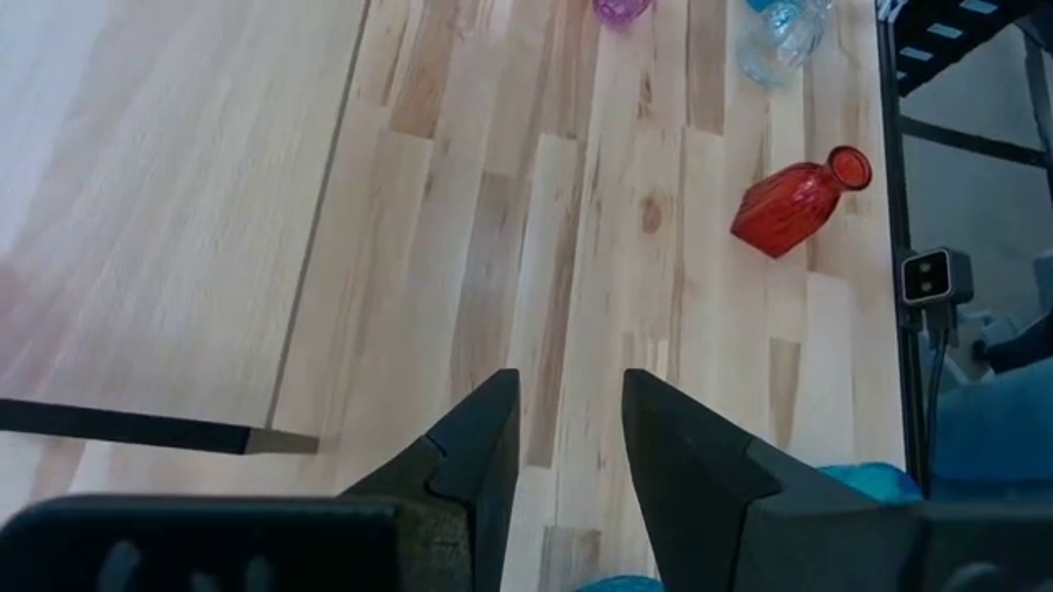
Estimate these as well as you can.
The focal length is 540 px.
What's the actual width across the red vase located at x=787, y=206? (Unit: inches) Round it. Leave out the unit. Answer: 2
